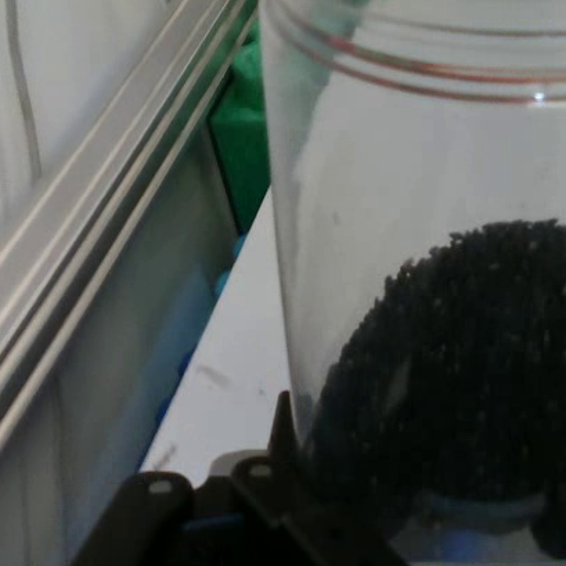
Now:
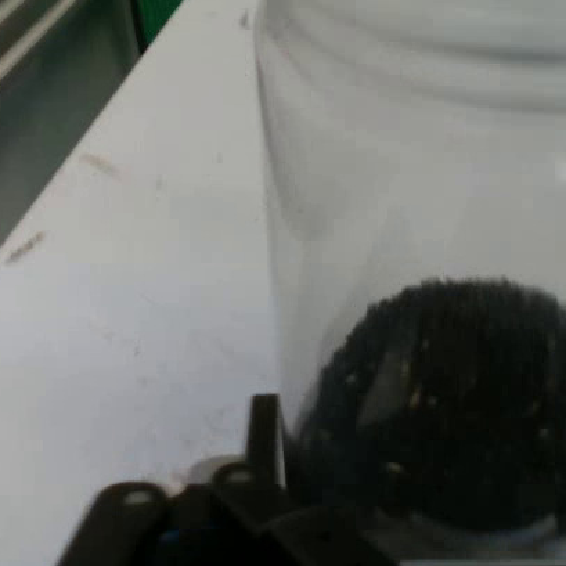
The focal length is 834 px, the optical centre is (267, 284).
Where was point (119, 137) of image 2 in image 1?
[224, 346]
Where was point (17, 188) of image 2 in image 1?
[127, 318]
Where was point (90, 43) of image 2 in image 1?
[178, 176]
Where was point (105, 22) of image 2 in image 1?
[189, 154]
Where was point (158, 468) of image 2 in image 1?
out of view
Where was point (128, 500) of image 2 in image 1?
on the gripper
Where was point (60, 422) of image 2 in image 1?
out of view
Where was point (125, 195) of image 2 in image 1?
[234, 405]
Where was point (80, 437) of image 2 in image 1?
out of view
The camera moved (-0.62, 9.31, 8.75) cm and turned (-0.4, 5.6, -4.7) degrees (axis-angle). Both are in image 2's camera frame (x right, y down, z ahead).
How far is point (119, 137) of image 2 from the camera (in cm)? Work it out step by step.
In image 1: (224, 346)
Lens distortion: small
Without the rotation = (224, 346) rotated by (0.4, -5.6, 4.7) degrees = (137, 334)
Shift in y = 334 - 137 = 197 px
Pixels from centre = 334 - 284 = 50 px
Depth = (focal length · move down - pixels from centre · move ahead) / shift = (834 · 9.31 - 50 · 8.75) / 197 = (7764.54 - 437.5) / 197 = 7327.04 / 197 = 37.2 cm
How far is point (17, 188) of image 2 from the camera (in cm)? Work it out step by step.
In image 1: (127, 318)
Lens distortion: small
Without the rotation = (127, 318) rotated by (0.4, -5.6, 4.7) degrees = (39, 298)
Shift in y = 298 - 188 = 110 px
Pixels from centre = 298 - 284 = 14 px
Depth = (focal length · move down - pixels from centre · move ahead) / shift = (834 · 9.31 - 14 · 8.75) / 110 = (7764.54 - 122.5) / 110 = 7642.04 / 110 = 69.5 cm
